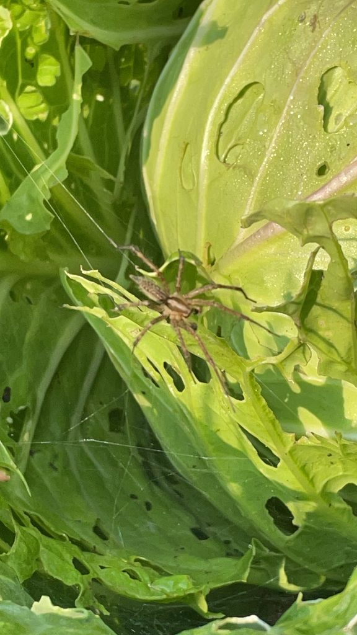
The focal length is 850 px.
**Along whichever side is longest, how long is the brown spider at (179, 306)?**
4.5cm

